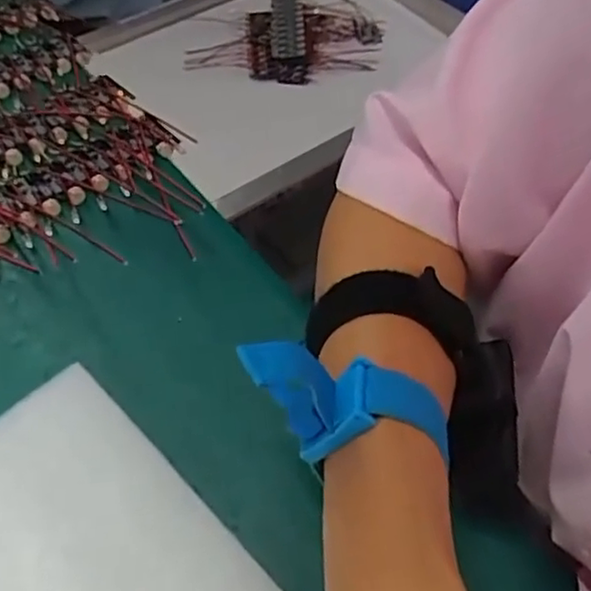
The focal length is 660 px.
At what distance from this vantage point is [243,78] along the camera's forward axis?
0.874 meters

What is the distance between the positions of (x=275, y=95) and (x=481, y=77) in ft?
2.140

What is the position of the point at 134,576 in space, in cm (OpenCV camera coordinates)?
(-6.0, 10.4, 25.4)

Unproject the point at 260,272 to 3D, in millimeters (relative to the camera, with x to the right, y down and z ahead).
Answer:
(-19, -13, 353)

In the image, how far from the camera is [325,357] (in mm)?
244

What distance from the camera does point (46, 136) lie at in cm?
41.3

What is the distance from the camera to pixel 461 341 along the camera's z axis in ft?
0.807

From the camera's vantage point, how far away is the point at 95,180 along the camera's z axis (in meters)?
0.382

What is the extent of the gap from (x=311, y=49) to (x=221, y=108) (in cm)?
15.9

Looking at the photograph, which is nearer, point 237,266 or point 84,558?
point 84,558

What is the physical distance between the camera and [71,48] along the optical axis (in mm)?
471

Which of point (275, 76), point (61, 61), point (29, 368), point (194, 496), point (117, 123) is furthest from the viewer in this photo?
point (275, 76)

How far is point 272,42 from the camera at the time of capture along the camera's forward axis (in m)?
0.894

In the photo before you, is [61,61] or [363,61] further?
[363,61]

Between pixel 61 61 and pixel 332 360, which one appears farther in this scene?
pixel 61 61

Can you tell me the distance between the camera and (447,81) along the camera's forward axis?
0.257 m

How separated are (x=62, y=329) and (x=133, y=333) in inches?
1.43

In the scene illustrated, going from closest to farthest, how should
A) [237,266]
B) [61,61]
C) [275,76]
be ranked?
[237,266]
[61,61]
[275,76]

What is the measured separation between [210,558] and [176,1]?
3.017 ft

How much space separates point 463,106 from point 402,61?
0.705 meters

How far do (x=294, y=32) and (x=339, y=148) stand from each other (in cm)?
25.7

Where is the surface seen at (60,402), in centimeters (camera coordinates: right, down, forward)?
(-10.6, 4.8, 29.8)

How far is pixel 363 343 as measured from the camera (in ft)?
0.791
